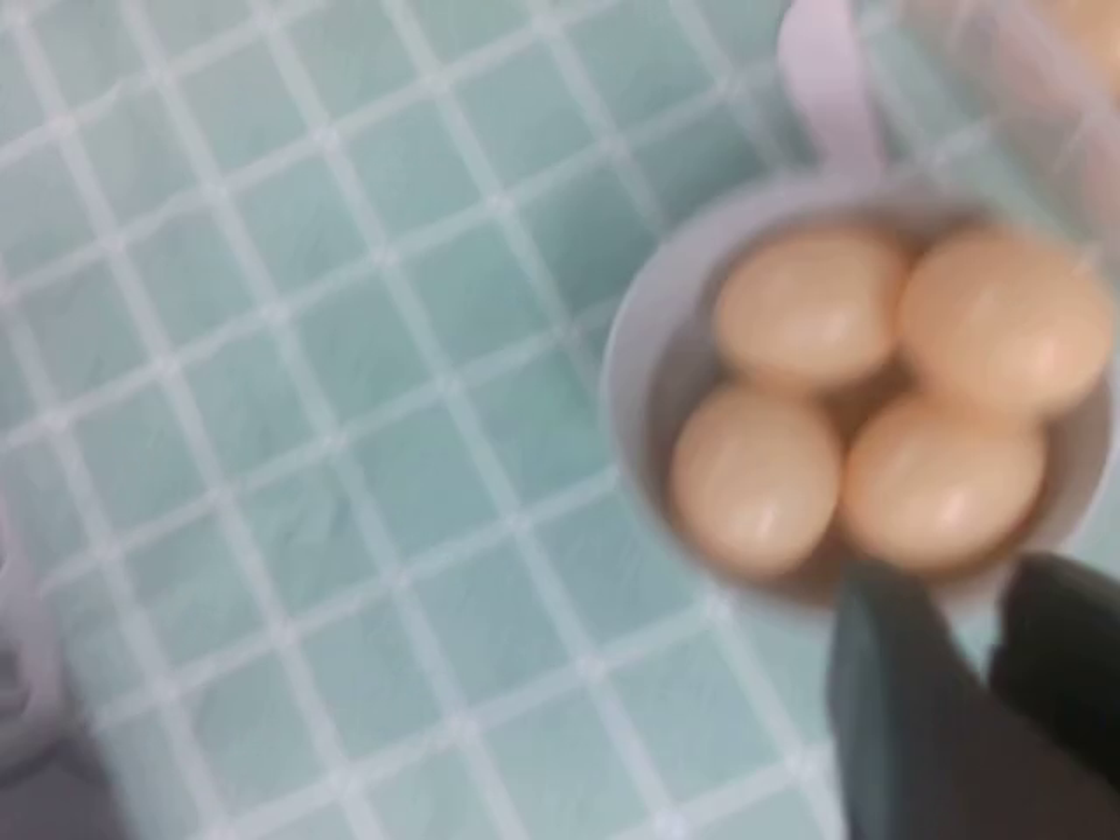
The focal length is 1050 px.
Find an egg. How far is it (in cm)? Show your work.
Position in the image: (756, 464)
Edge pixels: (731, 571), (776, 395)
Size in the image = √((776 - 731)² + (571 - 395)²) = 182 px
Actual size ≈ 4.7 cm
Depth = focal length × actual size / size in the image = 1050 × 4.7 / 182 = 27.1 cm
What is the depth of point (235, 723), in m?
0.319
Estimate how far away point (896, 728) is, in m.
0.078
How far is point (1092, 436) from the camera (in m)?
0.256
